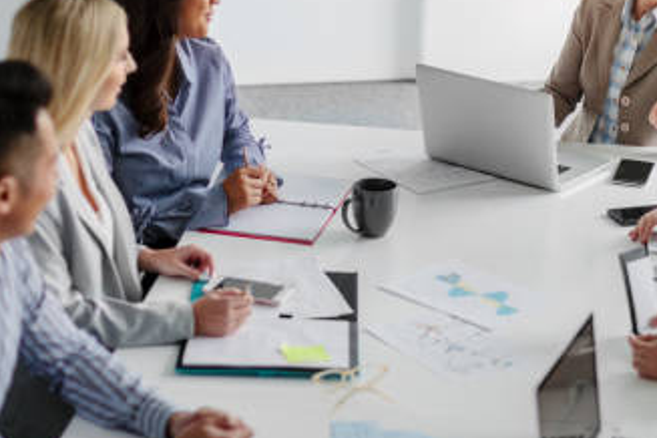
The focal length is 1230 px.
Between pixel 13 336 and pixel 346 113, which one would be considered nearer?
pixel 13 336

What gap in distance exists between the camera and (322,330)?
2049mm

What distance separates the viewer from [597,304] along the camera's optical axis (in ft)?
7.16

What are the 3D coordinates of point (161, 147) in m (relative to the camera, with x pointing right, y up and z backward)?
(-0.36, 0.16, -2.75)

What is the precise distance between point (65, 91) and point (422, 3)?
13.2 ft

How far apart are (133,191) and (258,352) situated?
0.86 meters

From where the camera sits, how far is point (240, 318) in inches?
80.7

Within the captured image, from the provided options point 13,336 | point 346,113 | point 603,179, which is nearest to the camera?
point 13,336

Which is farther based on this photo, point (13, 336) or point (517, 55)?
point (517, 55)

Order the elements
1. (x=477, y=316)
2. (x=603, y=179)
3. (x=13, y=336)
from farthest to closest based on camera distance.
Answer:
(x=603, y=179), (x=477, y=316), (x=13, y=336)

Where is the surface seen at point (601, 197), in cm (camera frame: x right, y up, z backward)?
(61, 5, -272)

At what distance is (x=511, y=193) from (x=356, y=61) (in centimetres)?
340

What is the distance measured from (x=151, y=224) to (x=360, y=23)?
3.42 m

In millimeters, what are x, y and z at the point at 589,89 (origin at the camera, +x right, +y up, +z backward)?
(736, 366, -3428)

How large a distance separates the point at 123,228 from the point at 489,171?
0.92m

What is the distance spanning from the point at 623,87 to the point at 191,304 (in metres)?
1.71

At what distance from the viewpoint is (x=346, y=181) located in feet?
9.15

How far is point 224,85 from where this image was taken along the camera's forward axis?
293cm

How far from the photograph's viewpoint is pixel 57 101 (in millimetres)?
2080

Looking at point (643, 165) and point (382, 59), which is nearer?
point (643, 165)

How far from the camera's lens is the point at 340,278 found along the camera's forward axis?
7.45 ft

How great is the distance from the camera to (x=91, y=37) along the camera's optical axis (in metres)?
2.11

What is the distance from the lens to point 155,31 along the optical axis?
8.80 feet
